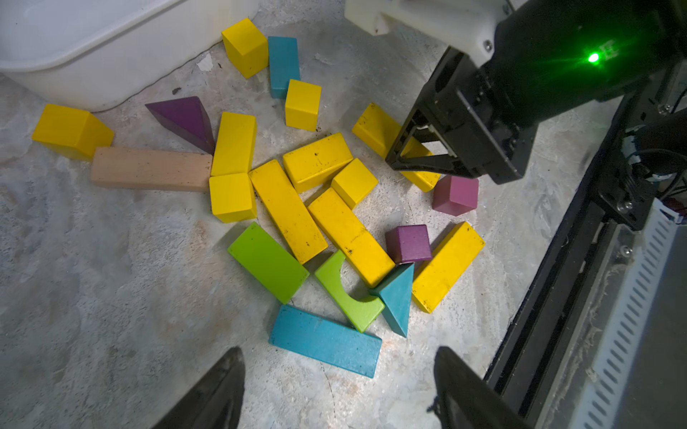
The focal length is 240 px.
[request] Looking at a transparency of this image from the side where it reads correctly, is the white tub @ [84, 51] to the right or left?
[reply] left
[request] Which direction, as seen by the camera, would carry the purple triangle toward the teal block @ [308, 335] rather than away from it: left or right?
[reply] right
[request] If the teal block @ [308, 335] were stacked directly on top of the purple triangle, which way would the teal block @ [308, 335] have to shift sideways in the image: left or right?
[reply] left
[request] After turning the picture upside down, would the teal block @ [308, 335] end up nearer the bottom edge than the purple triangle?
[reply] no
[request] Would you be wrong to say the yellow block @ [70, 131] is in neither the centre nor the left of the picture?
[reply] yes
